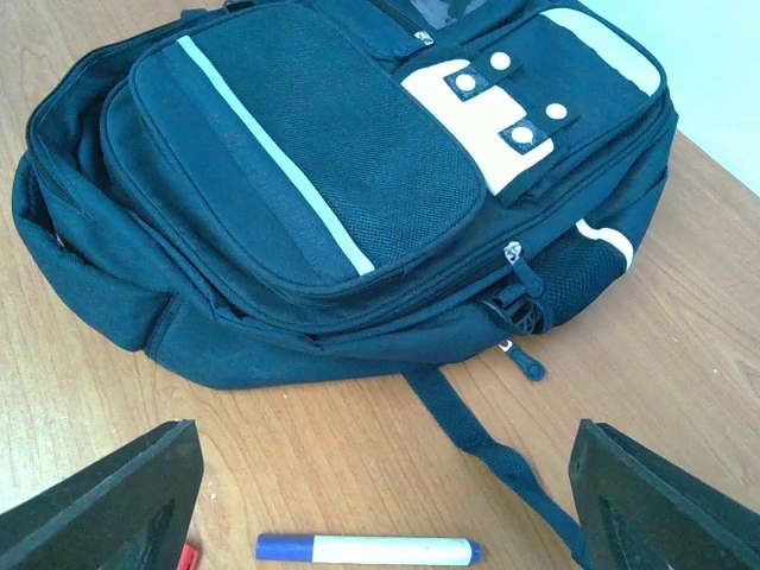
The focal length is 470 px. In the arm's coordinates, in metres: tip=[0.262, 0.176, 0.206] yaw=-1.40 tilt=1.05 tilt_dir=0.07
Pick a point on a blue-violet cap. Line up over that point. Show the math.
Blue-violet cap: at (284, 548)
Going straight down, the gripper lands at: (325, 537)
Offset right in the image ≈ -0.021 m
Offset up in the image ≈ -0.005 m
Image right, in the arm's axes = (cos(yaw), sin(yaw)) = (cos(-1.40), sin(-1.40)) = (0.170, -0.985)
Image up, in the arm's axes = (-sin(yaw), cos(yaw)) = (0.985, 0.170)
Move = offset right * image right + offset up * image up = -0.021 * (0.170, -0.985) + (-0.005) * (0.985, 0.170) = (-0.008, 0.020) m
Goal = tip + move = (0.262, 0.176) + (-0.008, 0.020) = (0.254, 0.196) m
Length of the move = sqrt((-0.008)^2 + 0.020^2) = 0.022 m
Already lined up (within 0.02 m)? 0.022 >= 0.02, so no
